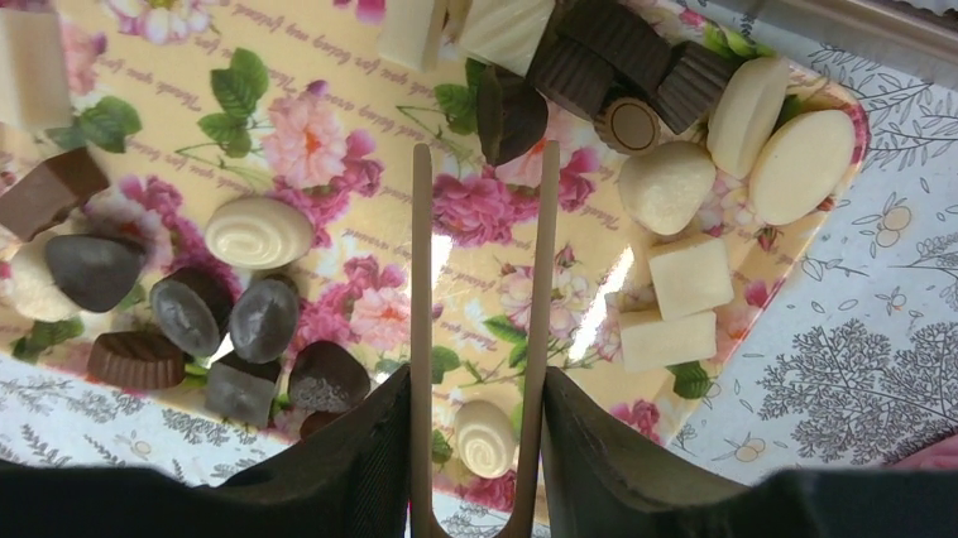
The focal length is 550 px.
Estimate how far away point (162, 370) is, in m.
0.221
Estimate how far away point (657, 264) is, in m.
0.196
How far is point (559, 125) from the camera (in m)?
0.190
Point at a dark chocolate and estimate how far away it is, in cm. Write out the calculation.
Pixel: (92, 262)
Opposite edges: (50, 270), (137, 277)
Span in pixels = sqrt((137 - 50)^2 + (277 - 270)^2) = 87 px
Actual span ≈ 3.3 cm
Distance = focal length * actual span / span in pixels = 550 * 3.3 / 87 = 20.9 cm
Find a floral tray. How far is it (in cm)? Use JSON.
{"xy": [311, 116], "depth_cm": 19.0}
